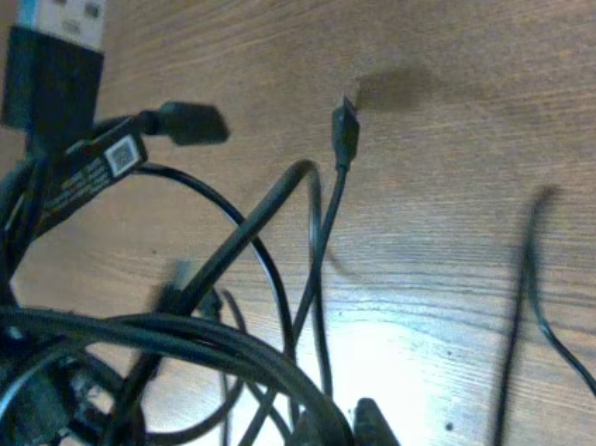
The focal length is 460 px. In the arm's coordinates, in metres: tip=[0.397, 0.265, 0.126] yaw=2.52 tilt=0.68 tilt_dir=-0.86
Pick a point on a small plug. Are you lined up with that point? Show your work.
Small plug: pixel (345, 125)
Spot straight below the gripper: (544, 266)
Error right in the picture ≈ -0.102 m
Error up in the picture ≈ 0.058 m
Picture right, in the arm's axes = (cos(yaw), sin(yaw)) = (cos(2.52), sin(2.52)) = (-0.813, 0.582)
Picture up, in the arm's axes = (-sin(yaw), cos(yaw)) = (-0.582, -0.813)
Move = error right · picture right + error up · picture up = -0.102 · (-0.813, 0.582) + 0.058 · (-0.582, -0.813) = (0.049, -0.107) m
New position = tip + move = (0.397, 0.265) + (0.049, -0.107) = (0.446, 0.158) m
Distance to move = √(0.049² + (-0.107)²) = 0.118 m
Lined up (within 0.02 m)? 0.118 ≥ 0.02, so no
